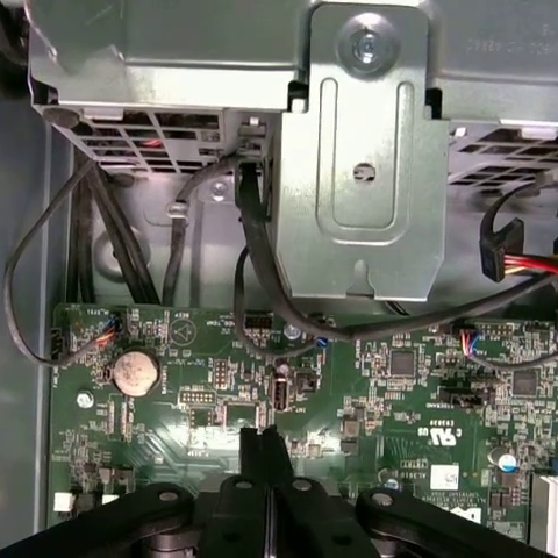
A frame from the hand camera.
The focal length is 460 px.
Side to side, the width of the coin battery at [134, 371] is about 21 mm.
The distance from the camera to the drive cage at [364, 138] is 132 mm.
The z-distance from the camera to the coin battery at [134, 371] is 209 mm.
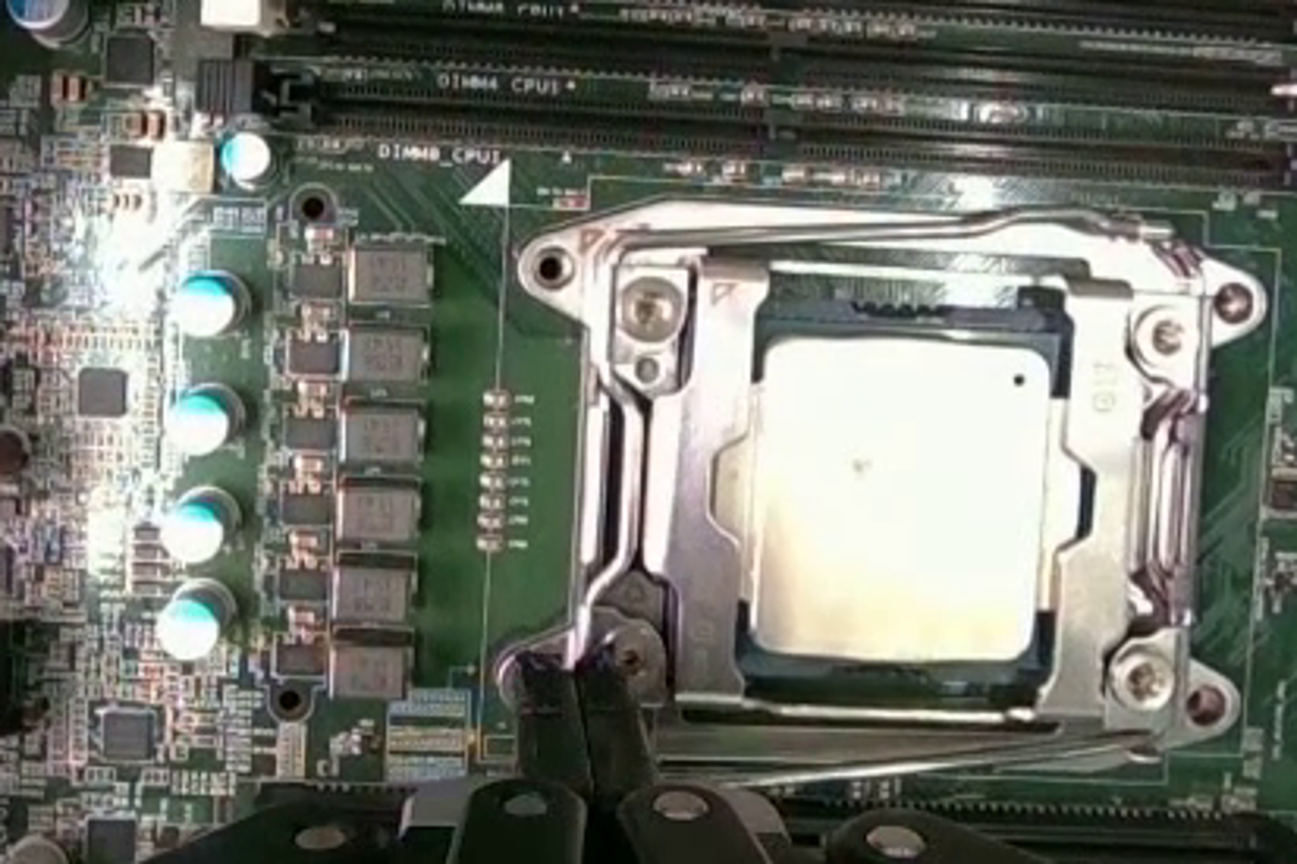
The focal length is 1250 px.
Side to side, the width of the cpu at [899, 494] is about 41 mm.
The distance from the camera to the cpu at [899, 494] is 165 mm.
